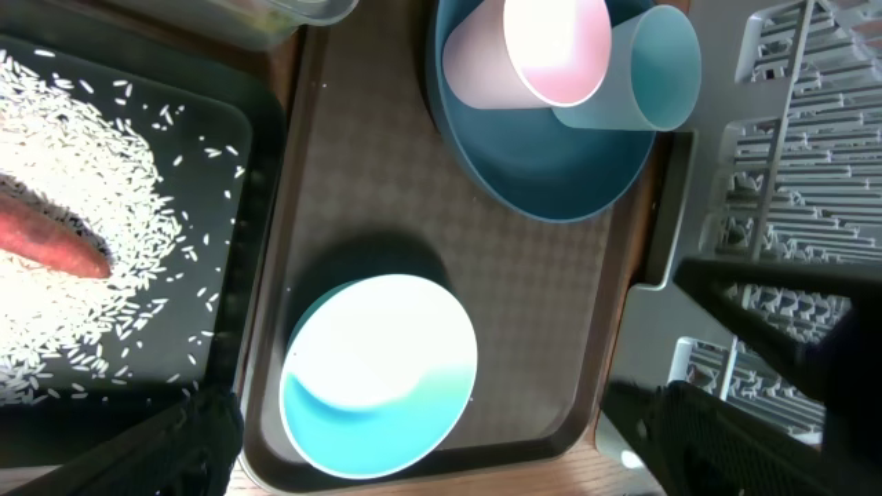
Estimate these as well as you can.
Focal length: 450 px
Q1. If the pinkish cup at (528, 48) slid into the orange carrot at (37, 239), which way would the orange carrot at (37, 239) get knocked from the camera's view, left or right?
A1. Left.

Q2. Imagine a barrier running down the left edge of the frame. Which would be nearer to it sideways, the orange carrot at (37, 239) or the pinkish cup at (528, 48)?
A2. The orange carrot.

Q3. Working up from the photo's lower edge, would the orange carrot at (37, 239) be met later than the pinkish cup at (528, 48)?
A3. No.

